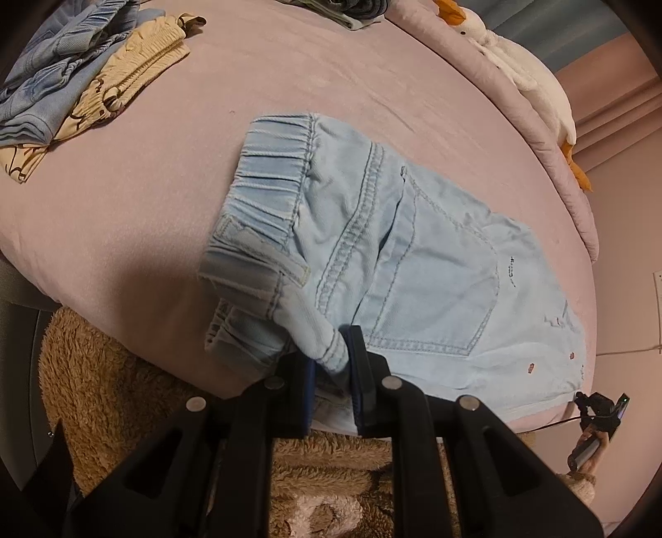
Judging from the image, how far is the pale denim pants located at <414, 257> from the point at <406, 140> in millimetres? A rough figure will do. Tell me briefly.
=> The distance is about 121 millimetres.
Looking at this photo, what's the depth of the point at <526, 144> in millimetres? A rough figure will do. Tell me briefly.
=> About 470 millimetres.
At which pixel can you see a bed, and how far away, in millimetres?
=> <331, 75>, 189 millimetres
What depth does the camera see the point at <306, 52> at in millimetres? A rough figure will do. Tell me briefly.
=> Roughly 186 millimetres.
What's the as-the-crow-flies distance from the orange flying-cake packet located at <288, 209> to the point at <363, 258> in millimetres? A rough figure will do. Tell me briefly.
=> I don't see an orange flying-cake packet.
